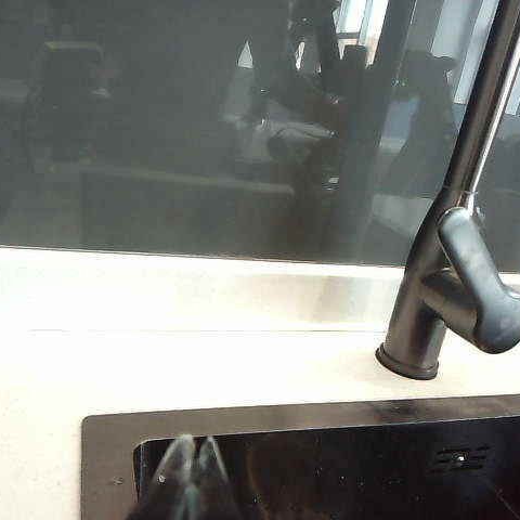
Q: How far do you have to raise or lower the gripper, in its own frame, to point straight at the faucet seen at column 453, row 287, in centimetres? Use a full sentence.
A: The up/down move of the end effector in its own frame that lines it up with the faucet seen at column 453, row 287 is 9.1 cm down.
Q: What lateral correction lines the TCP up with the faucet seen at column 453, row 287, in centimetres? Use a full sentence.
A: Taken left-right from the claw, the faucet seen at column 453, row 287 is located 14.3 cm to the right.
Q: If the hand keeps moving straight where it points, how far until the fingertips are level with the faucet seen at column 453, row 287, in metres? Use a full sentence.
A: Along where the gripper points, the separation between its tips and the faucet seen at column 453, row 287 is 0.208 m.
